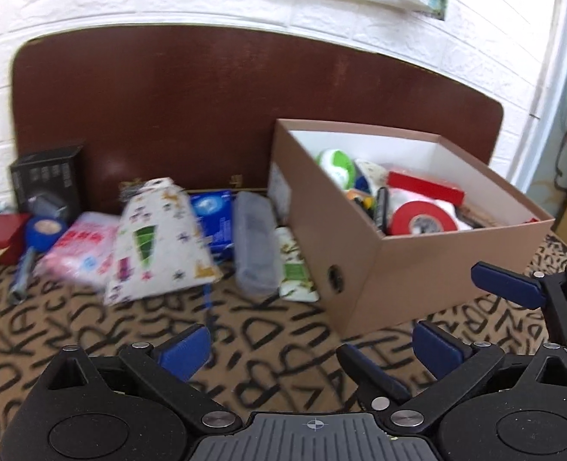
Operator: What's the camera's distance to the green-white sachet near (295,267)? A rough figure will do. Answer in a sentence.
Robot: Measured from the camera, the green-white sachet near (295,267) is 0.35 m away.
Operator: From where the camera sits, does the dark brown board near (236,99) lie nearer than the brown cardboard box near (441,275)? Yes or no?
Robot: No
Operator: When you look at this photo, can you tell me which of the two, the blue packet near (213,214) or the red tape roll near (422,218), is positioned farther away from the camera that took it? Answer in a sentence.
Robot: Between the blue packet near (213,214) and the red tape roll near (422,218), the greater distance from the camera belongs to the blue packet.
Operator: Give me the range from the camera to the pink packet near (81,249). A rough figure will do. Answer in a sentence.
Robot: From the lens, the pink packet near (81,249) is about 0.28 m away.
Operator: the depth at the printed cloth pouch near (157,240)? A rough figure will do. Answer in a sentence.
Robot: The range from the camera to the printed cloth pouch near (157,240) is 0.29 m.
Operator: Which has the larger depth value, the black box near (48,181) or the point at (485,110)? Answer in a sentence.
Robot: Out of the black box near (48,181) and the point at (485,110), the one further from the camera is the point at (485,110).
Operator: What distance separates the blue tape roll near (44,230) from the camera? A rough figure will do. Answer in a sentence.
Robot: The blue tape roll near (44,230) lies at roughly 0.31 m from the camera.
